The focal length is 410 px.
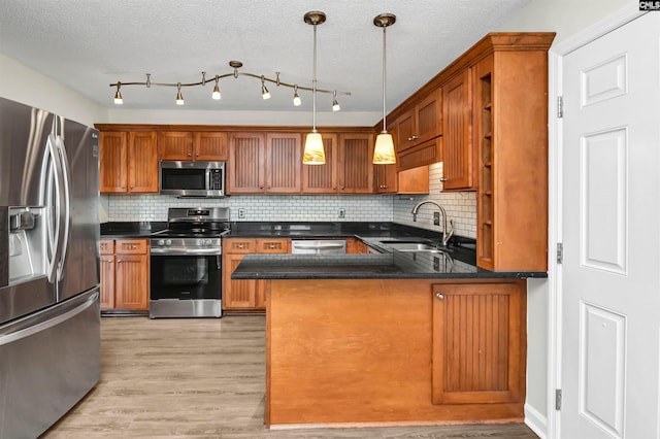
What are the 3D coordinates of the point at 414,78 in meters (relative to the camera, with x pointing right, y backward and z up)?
(0.79, -3.84, 1.31)

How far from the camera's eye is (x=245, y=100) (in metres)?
4.63

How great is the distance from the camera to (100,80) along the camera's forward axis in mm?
3906

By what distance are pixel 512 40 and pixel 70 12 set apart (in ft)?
8.54

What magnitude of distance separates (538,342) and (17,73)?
14.2ft

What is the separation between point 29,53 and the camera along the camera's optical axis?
321cm

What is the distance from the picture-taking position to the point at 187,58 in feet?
10.8

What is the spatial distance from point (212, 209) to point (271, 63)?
2350 mm

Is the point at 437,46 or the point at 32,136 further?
the point at 437,46

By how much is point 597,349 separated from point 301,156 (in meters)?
3.72

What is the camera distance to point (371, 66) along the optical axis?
3502mm

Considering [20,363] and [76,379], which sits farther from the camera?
[76,379]

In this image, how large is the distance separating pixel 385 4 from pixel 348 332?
6.31ft

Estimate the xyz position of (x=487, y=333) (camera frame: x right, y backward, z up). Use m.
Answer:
(0.90, -2.34, -0.65)

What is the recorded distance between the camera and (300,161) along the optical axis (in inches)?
195

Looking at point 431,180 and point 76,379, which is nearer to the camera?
point 76,379

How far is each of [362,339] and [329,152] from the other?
311 cm

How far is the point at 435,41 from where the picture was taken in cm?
298

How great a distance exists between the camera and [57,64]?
346 centimetres

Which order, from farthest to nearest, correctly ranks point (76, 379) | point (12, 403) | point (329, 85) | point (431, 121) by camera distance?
point (329, 85) > point (431, 121) > point (76, 379) > point (12, 403)

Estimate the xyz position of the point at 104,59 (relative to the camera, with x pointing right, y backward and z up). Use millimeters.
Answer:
(-1822, -3328, 1297)

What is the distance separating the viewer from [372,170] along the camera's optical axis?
198 inches

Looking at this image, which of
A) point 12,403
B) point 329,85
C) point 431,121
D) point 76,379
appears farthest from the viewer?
point 329,85
